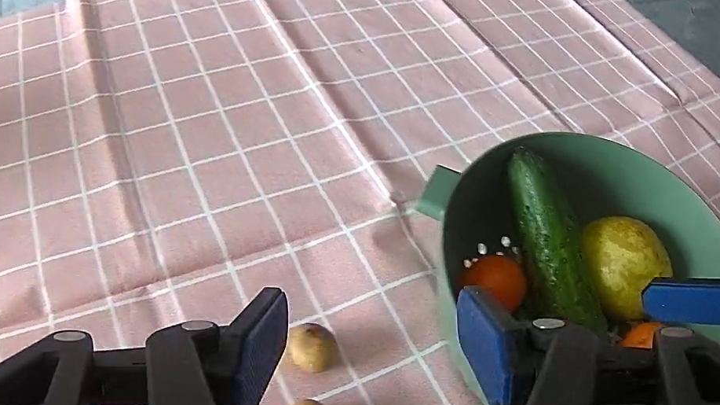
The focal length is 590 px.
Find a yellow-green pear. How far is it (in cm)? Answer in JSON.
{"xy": [627, 264], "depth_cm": 31.8}
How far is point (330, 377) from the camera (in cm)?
30.7
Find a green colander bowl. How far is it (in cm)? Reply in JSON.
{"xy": [682, 198], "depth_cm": 33.9}
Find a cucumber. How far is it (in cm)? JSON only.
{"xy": [549, 241], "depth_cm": 31.6}
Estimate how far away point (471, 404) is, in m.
0.306
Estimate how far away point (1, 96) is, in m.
0.410
